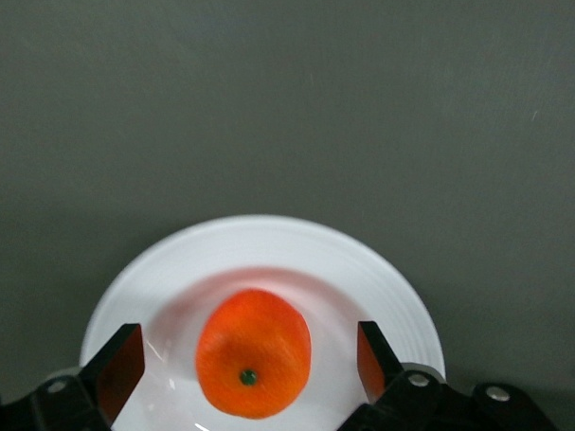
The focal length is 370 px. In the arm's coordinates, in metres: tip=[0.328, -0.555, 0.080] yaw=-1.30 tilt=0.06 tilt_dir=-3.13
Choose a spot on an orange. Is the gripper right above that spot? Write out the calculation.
Orange: at (254, 350)
Going straight down, the gripper lands at: (257, 305)
Error right in the image ≈ -0.001 m
Error up in the image ≈ -0.015 m
Image right, in the arm's axes = (cos(yaw), sin(yaw)) = (cos(-1.30), sin(-1.30)) = (0.267, -0.964)
Image up, in the arm's axes = (-sin(yaw), cos(yaw)) = (0.964, 0.267)
Move = error right × image right + error up × image up = -0.001 × (0.267, -0.964) + (-0.015) × (0.964, 0.267) = (-0.015, -0.003) m
Target = tip + move = (0.328, -0.555) + (-0.015, -0.003) = (0.313, -0.558) m
Distance to move = √((-0.015)² + (-0.003)²) = 0.015 m
Lined up (within 0.02 m)? 0.015 < 0.02, so yes
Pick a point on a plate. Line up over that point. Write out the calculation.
Plate: at (332, 277)
Going straight down, the gripper lands at: (257, 305)
Error right in the image ≈ 0.044 m
Error up in the image ≈ 0.010 m
Image right, in the arm's axes = (cos(yaw), sin(yaw)) = (cos(-1.30), sin(-1.30)) = (0.267, -0.964)
Image up, in the arm's axes = (-sin(yaw), cos(yaw)) = (0.964, 0.267)
Move = error right × image right + error up × image up = 0.044 × (0.267, -0.964) + 0.010 × (0.964, 0.267) = (0.021, -0.040) m
Target = tip + move = (0.328, -0.555) + (0.021, -0.040) = (0.349, -0.595) m
Distance to move = √(0.021² + (-0.040)²) = 0.045 m
Lined up to begin with (within 0.02 m)? 0.045 ≥ 0.02, so no
